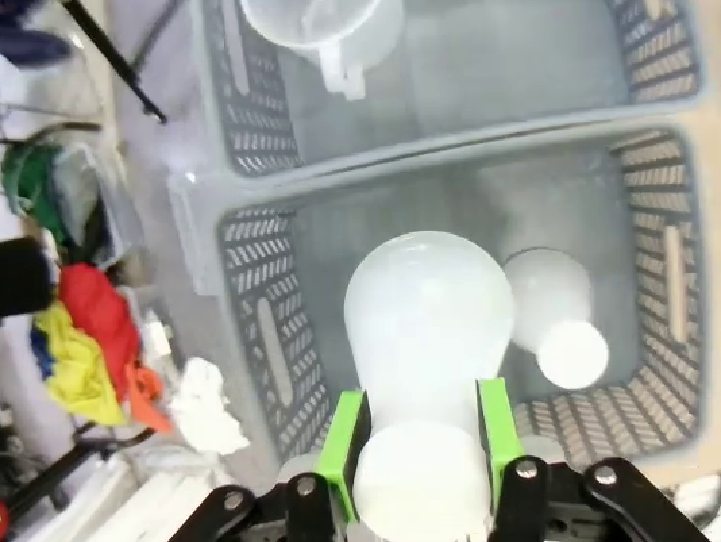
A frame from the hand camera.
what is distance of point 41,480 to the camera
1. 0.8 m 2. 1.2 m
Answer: 2
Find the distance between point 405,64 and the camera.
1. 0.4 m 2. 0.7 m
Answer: 1
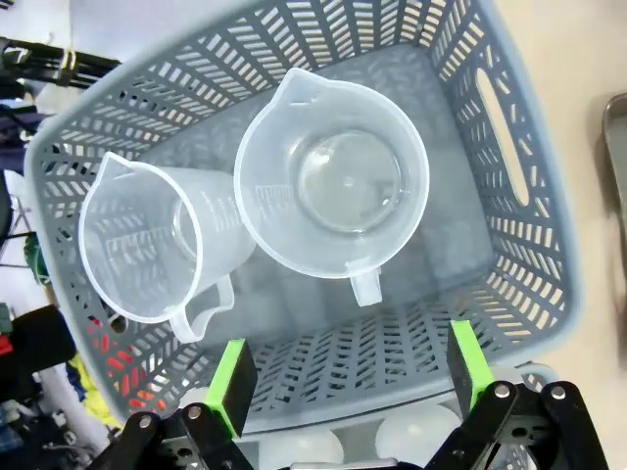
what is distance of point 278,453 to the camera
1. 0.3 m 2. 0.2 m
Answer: 1
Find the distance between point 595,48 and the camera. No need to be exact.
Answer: 0.2 m
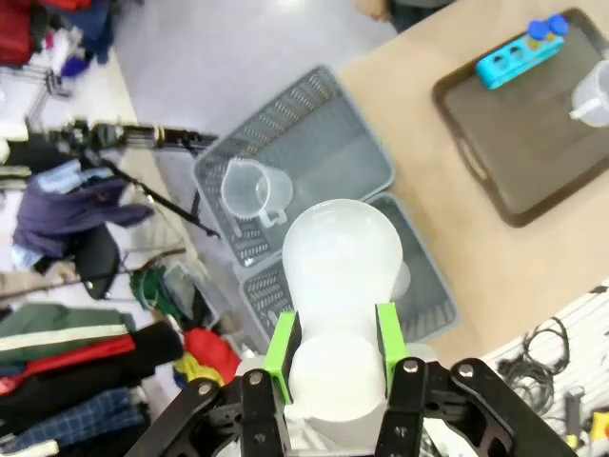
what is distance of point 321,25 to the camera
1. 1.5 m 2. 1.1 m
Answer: 1
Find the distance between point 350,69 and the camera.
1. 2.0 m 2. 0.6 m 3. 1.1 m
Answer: 2
